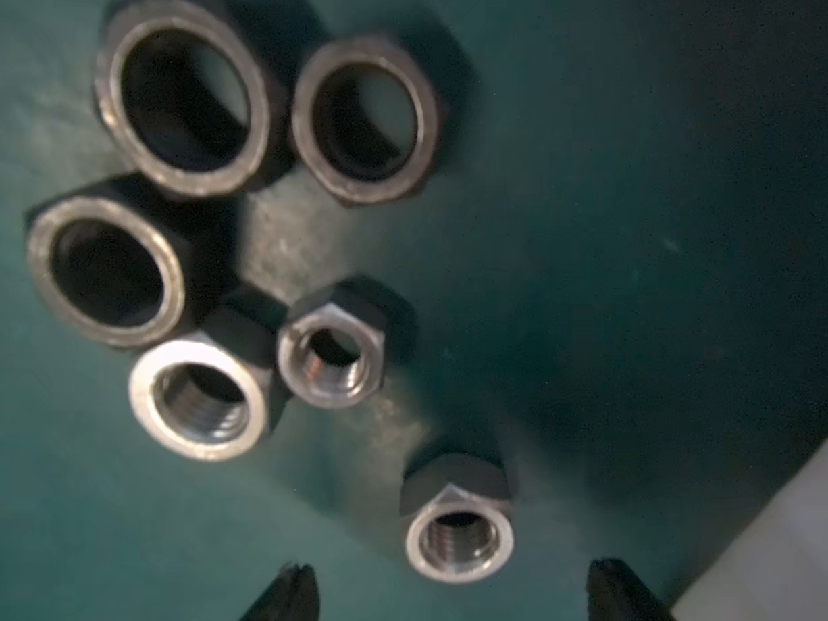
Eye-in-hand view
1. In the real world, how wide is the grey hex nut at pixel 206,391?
Maybe 0.026 m.
